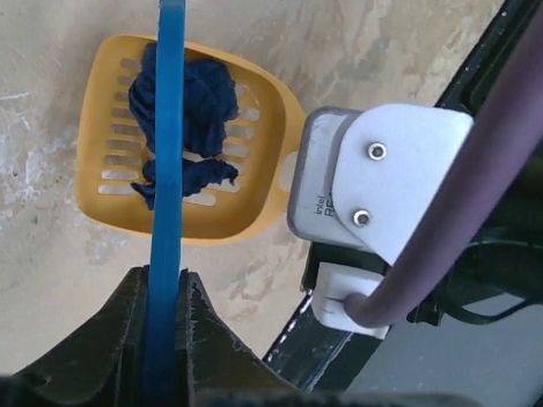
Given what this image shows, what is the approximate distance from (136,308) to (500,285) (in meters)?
0.15

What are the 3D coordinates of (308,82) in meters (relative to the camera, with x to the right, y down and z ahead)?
(0.023, -0.082, 0.344)

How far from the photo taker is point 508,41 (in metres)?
0.41

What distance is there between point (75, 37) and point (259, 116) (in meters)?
0.11

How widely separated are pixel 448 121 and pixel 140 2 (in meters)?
0.19

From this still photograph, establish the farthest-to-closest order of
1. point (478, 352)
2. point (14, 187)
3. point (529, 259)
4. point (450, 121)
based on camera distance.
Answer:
point (478, 352)
point (14, 187)
point (529, 259)
point (450, 121)

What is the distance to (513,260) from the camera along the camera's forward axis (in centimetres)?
19.6

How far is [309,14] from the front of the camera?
1.063 ft

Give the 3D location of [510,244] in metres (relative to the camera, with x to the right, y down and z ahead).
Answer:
(0.085, 0.015, 0.196)

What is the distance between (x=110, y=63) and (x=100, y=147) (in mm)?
44

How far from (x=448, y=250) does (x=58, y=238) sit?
0.847ft

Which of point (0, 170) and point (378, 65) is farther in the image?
point (378, 65)

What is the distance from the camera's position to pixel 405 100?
39.8 cm

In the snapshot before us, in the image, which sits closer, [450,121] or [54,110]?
[450,121]

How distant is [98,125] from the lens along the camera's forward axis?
0.25 metres

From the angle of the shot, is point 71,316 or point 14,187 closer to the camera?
point 14,187

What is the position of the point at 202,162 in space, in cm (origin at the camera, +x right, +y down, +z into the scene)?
(-3.8, -2.2, 26.6)

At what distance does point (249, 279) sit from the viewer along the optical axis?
1.278 ft

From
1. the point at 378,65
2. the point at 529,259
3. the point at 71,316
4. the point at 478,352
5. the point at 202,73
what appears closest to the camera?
the point at 529,259

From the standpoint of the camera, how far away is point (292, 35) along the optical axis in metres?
0.32

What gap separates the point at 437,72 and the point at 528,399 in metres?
0.52

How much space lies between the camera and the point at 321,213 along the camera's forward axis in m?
0.15

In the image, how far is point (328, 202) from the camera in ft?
0.50
